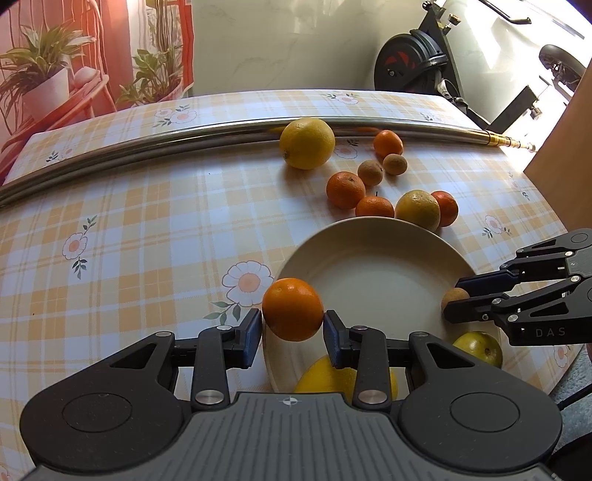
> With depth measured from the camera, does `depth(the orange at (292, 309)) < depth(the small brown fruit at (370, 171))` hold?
Yes
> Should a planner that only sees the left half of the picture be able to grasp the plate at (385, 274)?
No
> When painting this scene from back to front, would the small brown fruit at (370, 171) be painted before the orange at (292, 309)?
Yes
